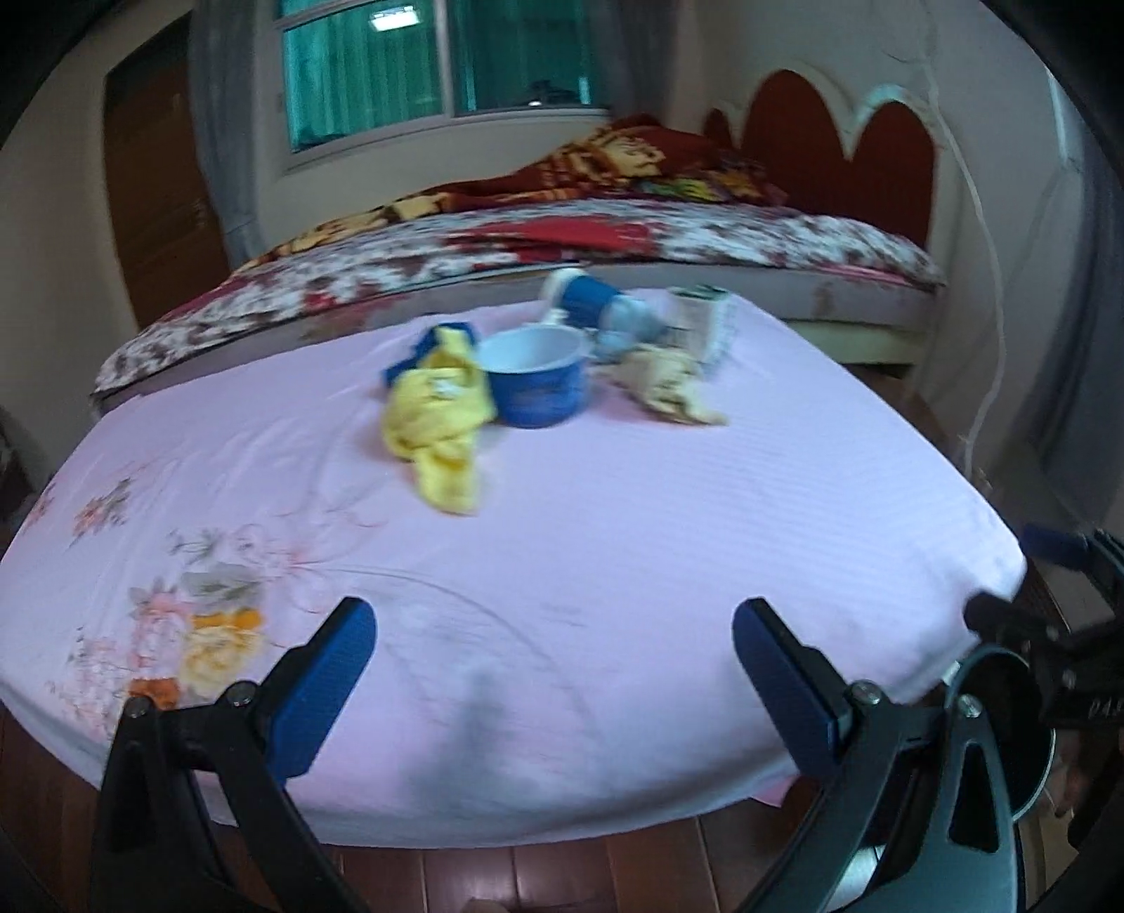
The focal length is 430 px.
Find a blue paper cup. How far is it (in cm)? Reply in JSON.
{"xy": [552, 397], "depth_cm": 29.2}
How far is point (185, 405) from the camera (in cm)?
42.8
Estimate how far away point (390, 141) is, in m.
1.407
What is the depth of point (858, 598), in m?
0.172
